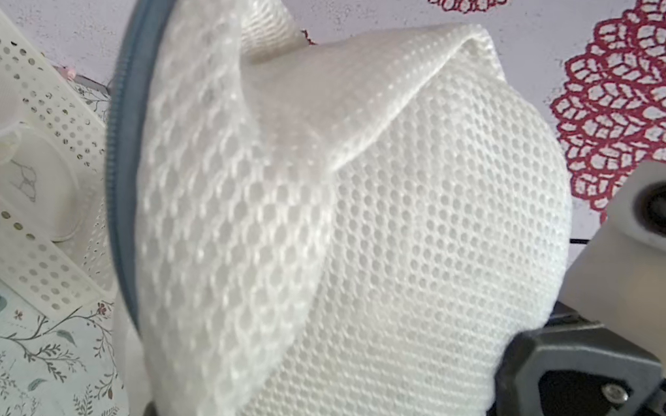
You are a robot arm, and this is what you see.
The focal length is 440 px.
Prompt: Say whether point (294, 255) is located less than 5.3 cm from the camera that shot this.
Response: no

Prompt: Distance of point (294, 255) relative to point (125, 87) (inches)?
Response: 1.5

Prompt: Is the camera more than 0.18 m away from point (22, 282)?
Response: yes

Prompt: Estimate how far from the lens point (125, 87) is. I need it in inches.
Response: 2.5

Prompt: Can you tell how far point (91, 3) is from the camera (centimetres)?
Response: 62.0

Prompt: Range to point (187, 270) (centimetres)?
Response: 6.5

